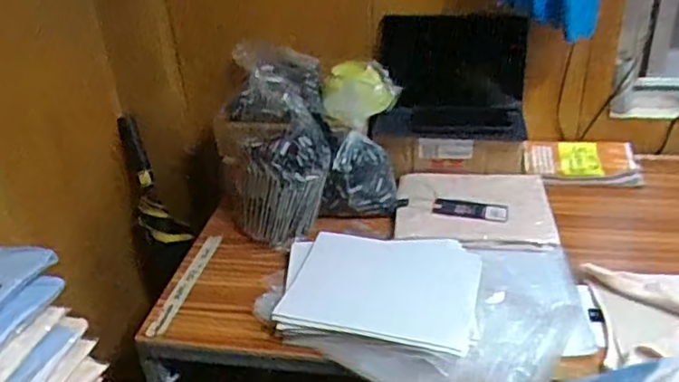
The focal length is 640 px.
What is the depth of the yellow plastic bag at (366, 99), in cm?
117.7
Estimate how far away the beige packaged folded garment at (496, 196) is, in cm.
112.7
